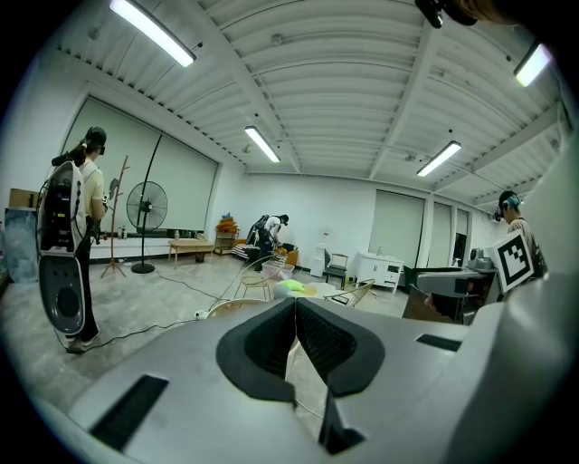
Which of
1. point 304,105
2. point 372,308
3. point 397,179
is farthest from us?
point 397,179

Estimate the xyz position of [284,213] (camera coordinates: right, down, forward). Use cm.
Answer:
(-19.9, -52.6, 375.6)

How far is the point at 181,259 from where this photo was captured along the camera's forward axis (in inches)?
94.01

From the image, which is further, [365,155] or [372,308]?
[365,155]

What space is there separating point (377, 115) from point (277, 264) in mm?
3122

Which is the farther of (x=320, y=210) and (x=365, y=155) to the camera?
(x=320, y=210)

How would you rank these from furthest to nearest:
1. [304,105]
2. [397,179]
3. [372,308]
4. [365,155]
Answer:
[397,179], [365,155], [372,308], [304,105]

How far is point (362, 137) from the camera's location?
6.185ft

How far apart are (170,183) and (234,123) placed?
1764mm

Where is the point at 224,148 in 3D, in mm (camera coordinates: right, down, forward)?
(-1698, -2140, 2955)

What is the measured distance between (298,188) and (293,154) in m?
0.995

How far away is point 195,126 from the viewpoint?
79.79 inches

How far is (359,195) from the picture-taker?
321.2cm

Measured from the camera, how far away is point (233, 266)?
2.829 meters

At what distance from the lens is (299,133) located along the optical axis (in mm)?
2162

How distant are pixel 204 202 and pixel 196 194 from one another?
0.319 meters

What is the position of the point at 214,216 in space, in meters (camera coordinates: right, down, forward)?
(-2.026, -0.429, 3.322)

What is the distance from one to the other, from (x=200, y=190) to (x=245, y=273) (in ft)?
7.529

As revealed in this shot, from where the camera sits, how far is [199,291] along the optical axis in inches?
60.89

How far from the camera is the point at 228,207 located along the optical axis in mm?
3725

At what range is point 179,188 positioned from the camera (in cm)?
241.4

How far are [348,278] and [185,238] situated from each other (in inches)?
159.90

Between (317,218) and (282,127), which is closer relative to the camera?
(282,127)
